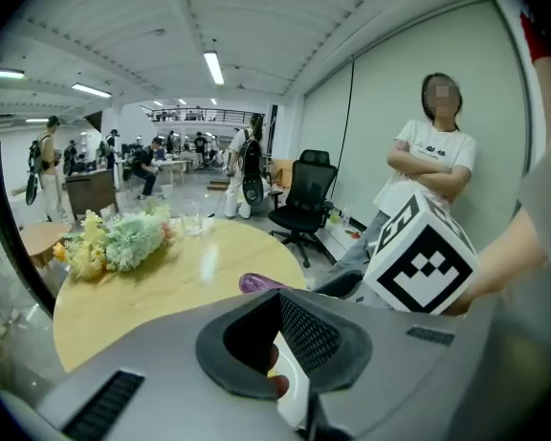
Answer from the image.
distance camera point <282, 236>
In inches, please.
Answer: 71.0 inches.
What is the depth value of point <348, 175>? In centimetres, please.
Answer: 160.5 centimetres.
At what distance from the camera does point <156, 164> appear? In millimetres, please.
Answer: 2617 millimetres.
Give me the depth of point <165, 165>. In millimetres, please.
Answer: 2683 millimetres.
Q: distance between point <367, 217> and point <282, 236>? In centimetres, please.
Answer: 99.9 centimetres.
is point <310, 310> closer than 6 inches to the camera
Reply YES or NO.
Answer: YES.
